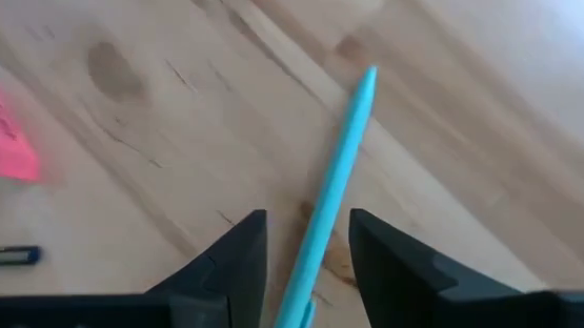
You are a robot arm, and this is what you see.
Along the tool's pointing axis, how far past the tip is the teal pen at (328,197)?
2.3 centimeters
